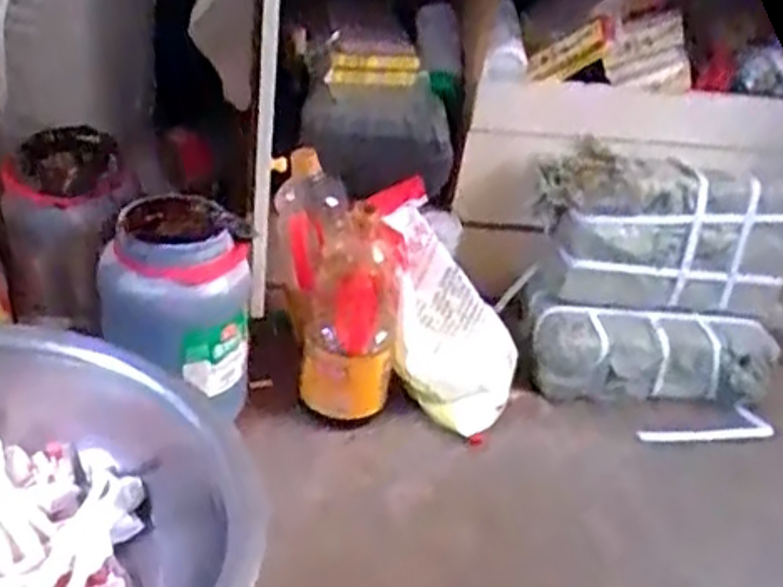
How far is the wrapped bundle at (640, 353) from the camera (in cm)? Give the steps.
Edge pixels: (530, 350), (778, 358)
Actual size ≈ 32.7 cm
Apparent size = √((778 − 530)² + (358 − 350)²) = 248 px
Focal length ≈ 970 px
Distance = focal length × actual size / apparent size = 970 × 32.7 / 248 = 127.9 cm
